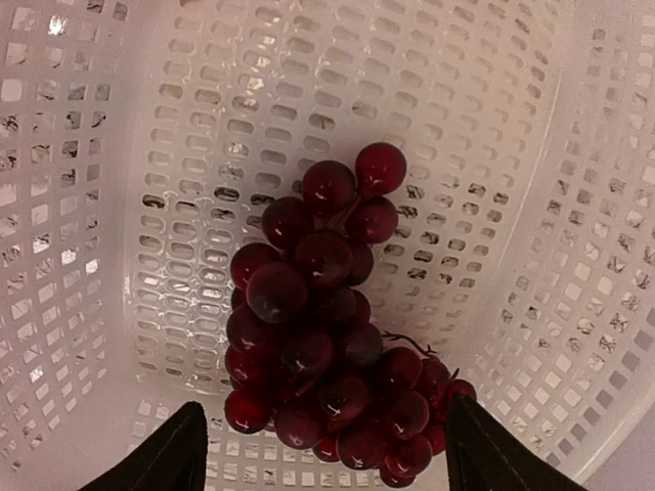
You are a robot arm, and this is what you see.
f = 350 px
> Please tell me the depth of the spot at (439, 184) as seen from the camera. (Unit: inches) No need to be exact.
6
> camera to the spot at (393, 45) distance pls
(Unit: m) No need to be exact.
0.13
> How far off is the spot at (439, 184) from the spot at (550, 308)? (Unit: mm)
83
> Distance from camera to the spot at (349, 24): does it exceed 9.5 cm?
Yes
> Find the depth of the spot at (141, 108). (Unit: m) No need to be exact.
0.13
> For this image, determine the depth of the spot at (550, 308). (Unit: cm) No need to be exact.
15
